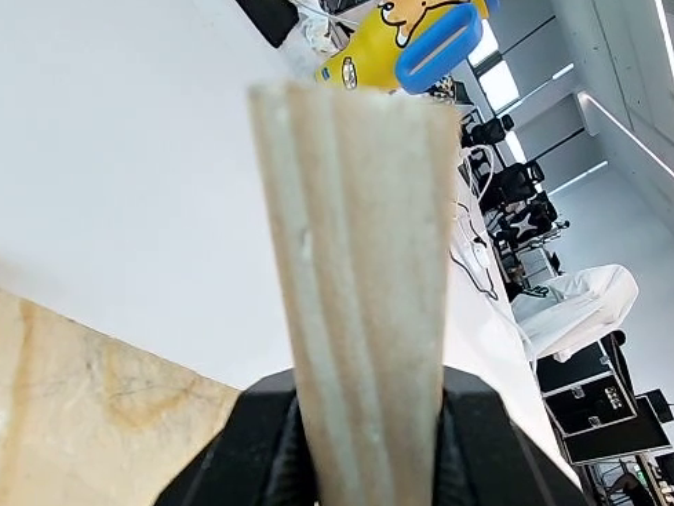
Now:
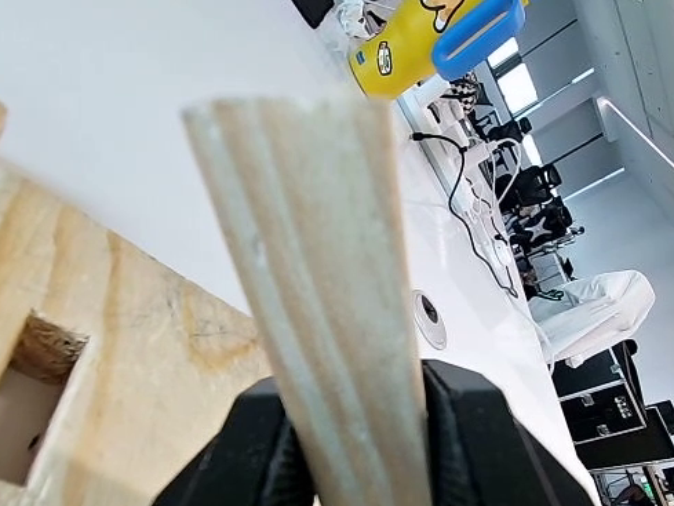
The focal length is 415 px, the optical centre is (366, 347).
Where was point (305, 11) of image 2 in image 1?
[266, 31]
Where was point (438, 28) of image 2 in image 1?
[401, 43]
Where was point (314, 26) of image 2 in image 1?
[277, 45]
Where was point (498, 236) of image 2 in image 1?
[477, 239]
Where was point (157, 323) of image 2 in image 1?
[73, 388]
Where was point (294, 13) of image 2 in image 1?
[255, 33]
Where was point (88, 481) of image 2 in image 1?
out of view
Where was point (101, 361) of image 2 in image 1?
[8, 437]
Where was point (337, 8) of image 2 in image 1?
[301, 24]
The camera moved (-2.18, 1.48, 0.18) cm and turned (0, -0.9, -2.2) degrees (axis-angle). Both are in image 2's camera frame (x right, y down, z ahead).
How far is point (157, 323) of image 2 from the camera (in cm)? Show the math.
In image 1: (73, 388)
Lens distortion: small
With the camera's turn undone = (73, 388) rotated by (0, 0.9, 2.2) degrees = (81, 377)
Disparity in x = 81 - 157 = -76 px
Pixels from centre = 81 - 366 = -285 px
Depth = (focal length * move right - pixels from centre * move ahead) / disparity = (415 * (-2.18) - (-285) * 0.18) / (-76) = (-904.7 - (-51.3)) / (-76) = -853.4 / (-76) = 11.2 cm
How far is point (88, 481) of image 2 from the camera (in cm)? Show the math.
In image 1: out of view, so can't triangulate
Depth by eye ≈ 8.7 cm
